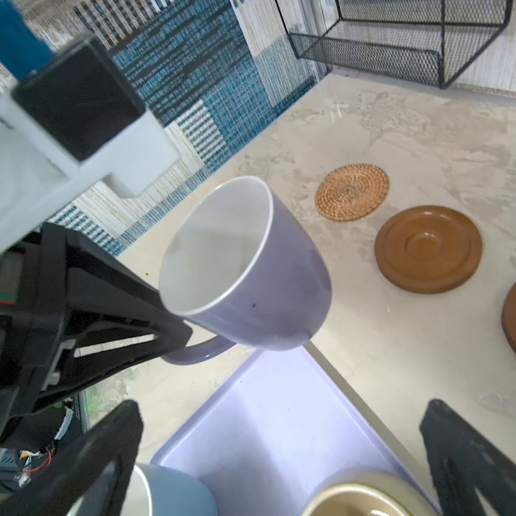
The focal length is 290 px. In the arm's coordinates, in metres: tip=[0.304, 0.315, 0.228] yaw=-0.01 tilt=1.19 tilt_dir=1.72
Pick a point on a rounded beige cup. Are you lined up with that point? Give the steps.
Rounded beige cup: pixel (360, 493)
Going straight down, the gripper lands at: (371, 476)
Error right in the image ≈ 0.003 m
Error up in the image ≈ -0.014 m
Image right, in the arm's axes = (cos(yaw), sin(yaw)) = (cos(-0.01), sin(-0.01)) = (1.000, -0.010)
Image up, in the arm's axes = (-sin(yaw), cos(yaw)) = (0.010, 1.000)
Move = error right · image right + error up · image up = 0.003 · (1.000, -0.010) + (-0.014) · (0.010, 1.000) = (0.003, -0.014) m
Target = tip + move = (0.304, 0.315) + (0.003, -0.014) = (0.307, 0.301) m
Length of the move = √(0.003² + (-0.014)²) = 0.014 m
Lined up (within 0.02 m)? 0.014 < 0.02, so yes
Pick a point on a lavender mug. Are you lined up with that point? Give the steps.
Lavender mug: pixel (245, 276)
Going straight down, the gripper lands at: (371, 476)
Error right in the image ≈ -0.018 m
Error up in the image ≈ 0.059 m
Image right, in the arm's axes = (cos(yaw), sin(yaw)) = (cos(-0.01), sin(-0.01)) = (1.000, -0.010)
Image up, in the arm's axes = (-sin(yaw), cos(yaw)) = (0.010, 1.000)
Move = error right · image right + error up · image up = -0.018 · (1.000, -0.010) + 0.059 · (0.010, 1.000) = (-0.017, 0.059) m
Target = tip + move = (0.304, 0.315) + (-0.017, 0.059) = (0.287, 0.374) m
Length of the move = √((-0.017)² + 0.059²) = 0.061 m
Lined up (within 0.02 m)? 0.061 ≥ 0.02, so no
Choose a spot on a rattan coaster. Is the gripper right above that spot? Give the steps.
Rattan coaster: pixel (351, 192)
Going straight down, the gripper lands at: (371, 476)
Error right in the image ≈ 0.038 m (as if seen from straight overhead; perspective puts the point's pixel left of the landing spot)
Error up in the image ≈ 0.315 m
Image right, in the arm's axes = (cos(yaw), sin(yaw)) = (cos(-0.01), sin(-0.01)) = (1.000, -0.010)
Image up, in the arm's axes = (-sin(yaw), cos(yaw)) = (0.010, 1.000)
Move = error right · image right + error up · image up = 0.038 · (1.000, -0.010) + 0.315 · (0.010, 1.000) = (0.041, 0.315) m
Target = tip + move = (0.304, 0.315) + (0.041, 0.315) = (0.345, 0.630) m
Length of the move = √(0.041² + 0.315²) = 0.318 m
Lined up (within 0.02 m)? 0.318 ≥ 0.02, so no
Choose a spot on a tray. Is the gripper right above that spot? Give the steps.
Tray: pixel (279, 431)
Going straight down, the gripper lands at: (371, 476)
Error right in the image ≈ -0.083 m
Error up in the image ≈ 0.038 m
Image right, in the arm's axes = (cos(yaw), sin(yaw)) = (cos(-0.01), sin(-0.01)) = (1.000, -0.010)
Image up, in the arm's axes = (-sin(yaw), cos(yaw)) = (0.010, 1.000)
Move = error right · image right + error up · image up = -0.083 · (1.000, -0.010) + 0.038 · (0.010, 1.000) = (-0.083, 0.039) m
Target = tip + move = (0.304, 0.315) + (-0.083, 0.039) = (0.221, 0.354) m
Length of the move = √((-0.083)² + 0.039²) = 0.092 m
Lined up (within 0.02 m)? 0.092 ≥ 0.02, so no
